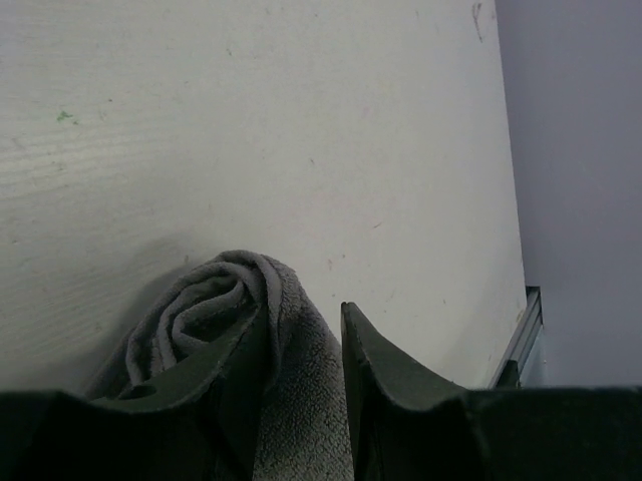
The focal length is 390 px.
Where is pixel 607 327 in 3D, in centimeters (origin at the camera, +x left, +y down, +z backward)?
(-47.0, 14.0, -64.9)

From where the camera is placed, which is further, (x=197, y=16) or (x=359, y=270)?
(x=359, y=270)

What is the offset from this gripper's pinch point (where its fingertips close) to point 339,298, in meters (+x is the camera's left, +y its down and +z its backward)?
(-0.016, 0.012, -0.111)

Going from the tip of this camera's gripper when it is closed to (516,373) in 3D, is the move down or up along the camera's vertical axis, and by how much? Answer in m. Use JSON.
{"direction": "down", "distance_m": 0.162}

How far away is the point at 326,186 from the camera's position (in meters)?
0.250

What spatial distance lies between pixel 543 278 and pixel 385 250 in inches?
19.92

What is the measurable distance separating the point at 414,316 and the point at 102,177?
0.267 metres

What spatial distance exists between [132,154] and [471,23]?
45.9cm

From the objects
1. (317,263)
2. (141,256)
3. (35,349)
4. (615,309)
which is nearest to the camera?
(35,349)

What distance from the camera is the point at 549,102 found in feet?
1.903

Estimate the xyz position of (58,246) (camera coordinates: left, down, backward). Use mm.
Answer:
(94, 1, -135)

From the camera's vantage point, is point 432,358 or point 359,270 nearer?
point 359,270

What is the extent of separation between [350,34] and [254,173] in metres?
0.140

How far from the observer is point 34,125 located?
0.428 ft

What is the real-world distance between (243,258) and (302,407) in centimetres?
6.3

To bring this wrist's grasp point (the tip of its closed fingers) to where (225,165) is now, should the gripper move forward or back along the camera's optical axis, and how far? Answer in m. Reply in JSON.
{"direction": "forward", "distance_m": 0.042}

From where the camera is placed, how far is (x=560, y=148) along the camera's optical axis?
1.948 feet

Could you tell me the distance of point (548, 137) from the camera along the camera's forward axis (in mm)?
598

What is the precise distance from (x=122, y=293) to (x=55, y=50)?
9.0 centimetres

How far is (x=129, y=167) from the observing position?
15.5 cm

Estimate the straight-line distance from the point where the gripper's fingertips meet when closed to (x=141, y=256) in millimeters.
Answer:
71

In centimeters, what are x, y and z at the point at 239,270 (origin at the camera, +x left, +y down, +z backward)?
(3.4, 1.0, -15.2)

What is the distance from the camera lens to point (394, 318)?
1.031 ft

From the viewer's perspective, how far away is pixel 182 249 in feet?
0.563

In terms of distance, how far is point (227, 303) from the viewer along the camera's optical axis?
0.147 m

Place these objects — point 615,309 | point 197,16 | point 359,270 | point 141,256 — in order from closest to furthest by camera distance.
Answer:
point 141,256
point 197,16
point 359,270
point 615,309

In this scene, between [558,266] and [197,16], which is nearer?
[197,16]
